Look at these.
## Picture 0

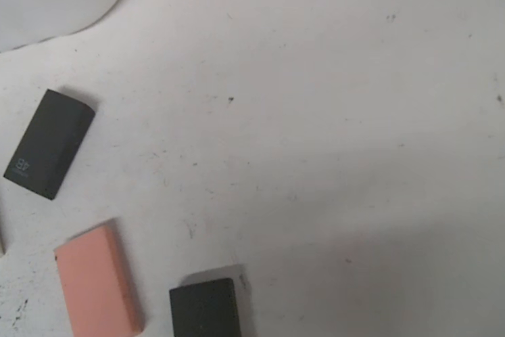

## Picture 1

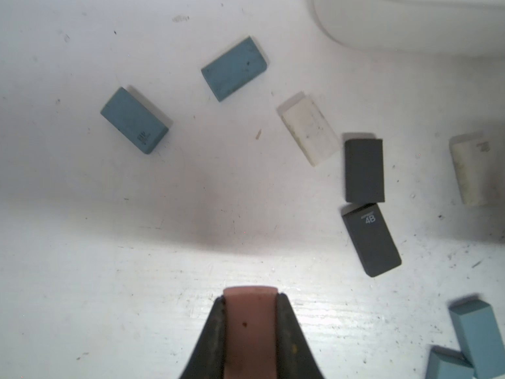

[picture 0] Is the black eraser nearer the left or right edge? Left.
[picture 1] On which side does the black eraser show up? Right.
